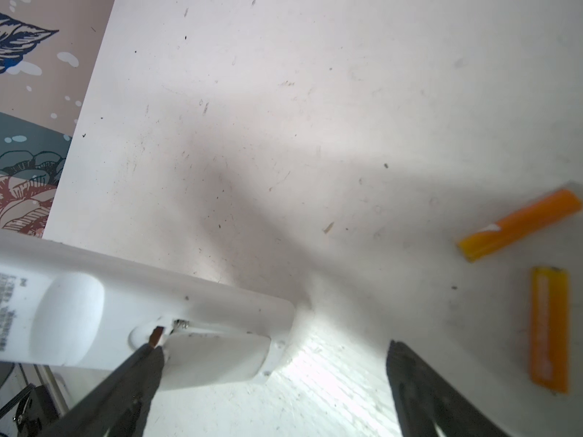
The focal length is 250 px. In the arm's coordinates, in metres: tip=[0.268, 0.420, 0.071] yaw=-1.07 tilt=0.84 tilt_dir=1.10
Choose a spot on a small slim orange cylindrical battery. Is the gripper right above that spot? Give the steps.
Small slim orange cylindrical battery: at (549, 278)
Spot straight below the gripper: (326, 323)
Error right in the image ~ 0.095 m
Error up in the image ~ 0.026 m
Image right, in the arm's axes = (cos(yaw), sin(yaw)) = (cos(-1.07), sin(-1.07)) = (0.480, -0.877)
Image up, in the arm's axes = (-sin(yaw), cos(yaw)) = (0.877, 0.480)
Move = error right * image right + error up * image up = 0.095 * (0.480, -0.877) + 0.026 * (0.877, 0.480) = (0.068, -0.071) m
Target = tip + move = (0.268, 0.420) + (0.068, -0.071) = (0.336, 0.349) m
Distance to move = sqrt(0.068**2 + (-0.071)**2) = 0.098 m
Lined up (within 0.02 m)? 0.098 >= 0.02, so no
